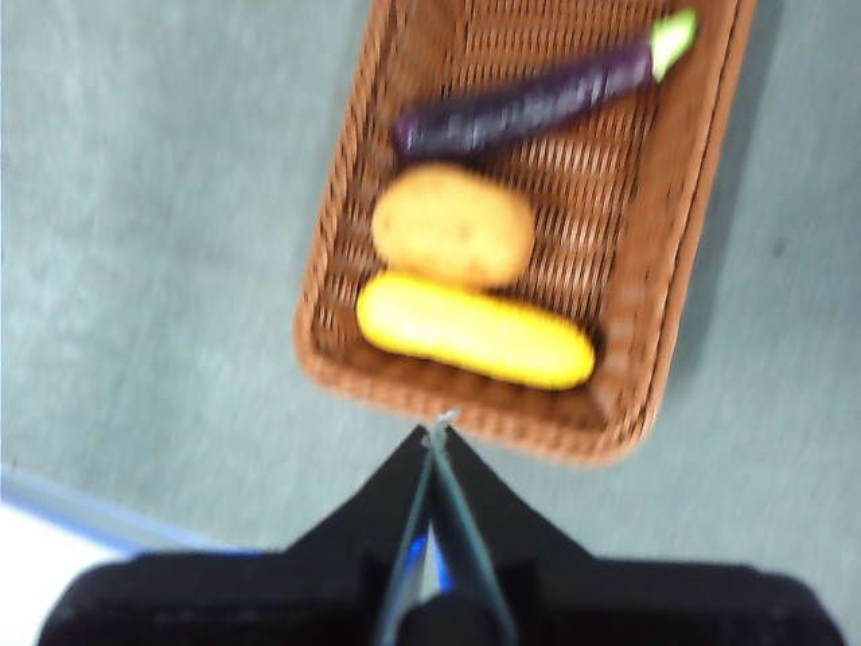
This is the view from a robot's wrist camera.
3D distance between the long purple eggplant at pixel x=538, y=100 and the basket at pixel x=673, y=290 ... 5 inches
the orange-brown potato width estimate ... 2 inches
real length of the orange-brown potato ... 3 inches
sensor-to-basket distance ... 11 inches
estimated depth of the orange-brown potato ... 12 inches
